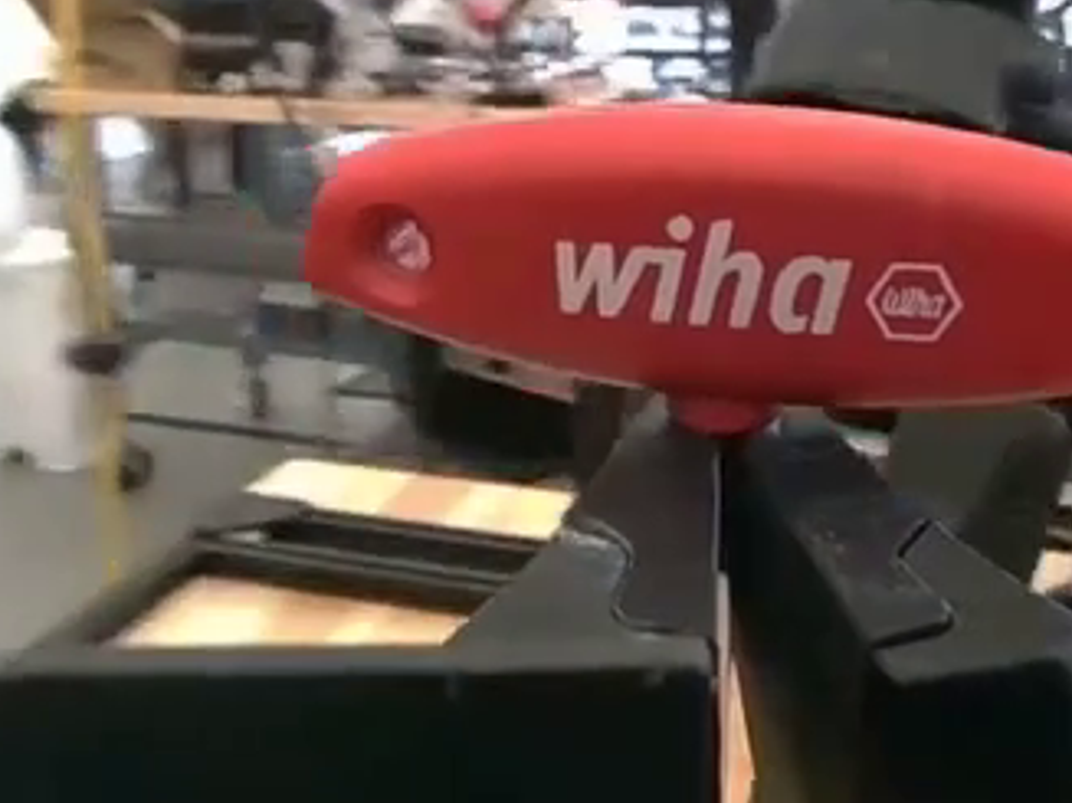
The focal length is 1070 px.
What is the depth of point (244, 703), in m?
0.035
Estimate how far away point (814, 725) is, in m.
0.073
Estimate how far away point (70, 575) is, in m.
2.339
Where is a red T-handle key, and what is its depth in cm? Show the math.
Position in the image: (739, 257)
Endpoints: (763, 106), (763, 414)
Size in pixels = 414 - 106 = 308 px
Physical size ~ 2.7 cm
Distance = focal length * physical size / size in pixels = 1070 * 2.7 / 308 = 9.4 cm
